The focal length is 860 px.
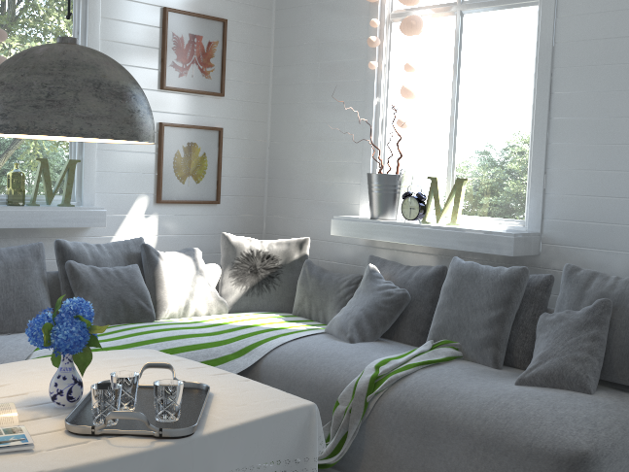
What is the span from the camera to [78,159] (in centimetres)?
563

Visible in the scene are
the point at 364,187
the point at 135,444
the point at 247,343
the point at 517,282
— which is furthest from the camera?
the point at 364,187

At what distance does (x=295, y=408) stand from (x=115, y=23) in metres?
3.77

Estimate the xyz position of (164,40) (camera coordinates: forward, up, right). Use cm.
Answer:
(610, 139, -106)

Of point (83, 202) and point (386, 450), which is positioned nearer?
point (386, 450)

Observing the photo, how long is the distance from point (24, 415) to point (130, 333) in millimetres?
2210

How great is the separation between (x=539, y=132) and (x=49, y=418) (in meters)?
3.45

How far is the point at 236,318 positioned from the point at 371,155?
59.6 inches

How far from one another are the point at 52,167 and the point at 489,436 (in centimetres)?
342

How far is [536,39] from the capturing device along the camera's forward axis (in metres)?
5.21

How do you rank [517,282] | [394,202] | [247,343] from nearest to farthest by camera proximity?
[517,282]
[247,343]
[394,202]

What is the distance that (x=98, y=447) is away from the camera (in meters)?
2.46

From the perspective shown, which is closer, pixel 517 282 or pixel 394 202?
pixel 517 282

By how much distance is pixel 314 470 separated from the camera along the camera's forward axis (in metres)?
2.90

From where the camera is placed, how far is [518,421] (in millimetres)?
3778

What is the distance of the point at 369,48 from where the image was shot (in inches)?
239

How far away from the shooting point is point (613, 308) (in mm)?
4292

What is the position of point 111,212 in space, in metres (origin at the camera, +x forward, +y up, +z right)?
(5.96, 0.16, -1.40)

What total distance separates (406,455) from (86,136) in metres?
2.33

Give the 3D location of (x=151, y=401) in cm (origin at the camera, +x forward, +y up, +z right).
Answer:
(292, -56, -55)

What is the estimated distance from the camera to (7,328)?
4.86 meters

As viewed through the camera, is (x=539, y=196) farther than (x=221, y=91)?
No

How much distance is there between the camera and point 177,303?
5547 millimetres
